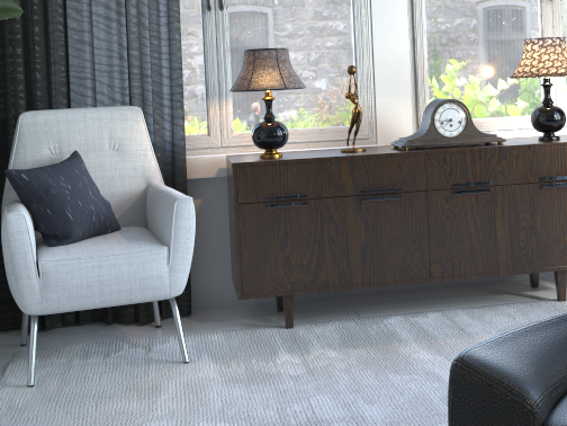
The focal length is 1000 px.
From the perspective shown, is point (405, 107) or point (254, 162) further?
point (405, 107)

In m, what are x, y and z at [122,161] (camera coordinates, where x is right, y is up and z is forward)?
(-0.58, 0.19, 3.69)

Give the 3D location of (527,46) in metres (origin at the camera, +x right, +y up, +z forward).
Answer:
(0.93, 0.63, 3.72)

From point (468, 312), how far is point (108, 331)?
1.32 metres

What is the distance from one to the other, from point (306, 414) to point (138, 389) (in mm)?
601

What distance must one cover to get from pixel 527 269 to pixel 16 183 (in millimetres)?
1830

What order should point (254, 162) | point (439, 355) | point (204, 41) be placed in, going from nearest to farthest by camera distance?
1. point (439, 355)
2. point (254, 162)
3. point (204, 41)

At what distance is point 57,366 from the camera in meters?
3.38

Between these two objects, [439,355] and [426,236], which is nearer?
[439,355]

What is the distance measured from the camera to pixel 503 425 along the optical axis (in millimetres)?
1568

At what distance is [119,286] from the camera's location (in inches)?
127

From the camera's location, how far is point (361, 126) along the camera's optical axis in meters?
4.05

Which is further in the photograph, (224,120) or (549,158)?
(224,120)

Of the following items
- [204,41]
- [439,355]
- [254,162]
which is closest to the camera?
[439,355]

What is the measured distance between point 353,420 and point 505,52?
2.04 meters

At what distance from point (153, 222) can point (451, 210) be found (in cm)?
107

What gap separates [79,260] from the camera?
3.20 metres

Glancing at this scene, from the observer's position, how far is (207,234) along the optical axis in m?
4.05

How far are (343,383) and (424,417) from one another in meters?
0.39

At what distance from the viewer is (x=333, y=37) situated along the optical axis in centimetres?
402

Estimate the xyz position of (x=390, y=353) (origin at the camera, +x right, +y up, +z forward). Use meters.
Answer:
(0.35, -0.45, 3.26)

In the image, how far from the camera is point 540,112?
3733 millimetres

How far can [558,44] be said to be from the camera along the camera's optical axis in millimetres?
3666
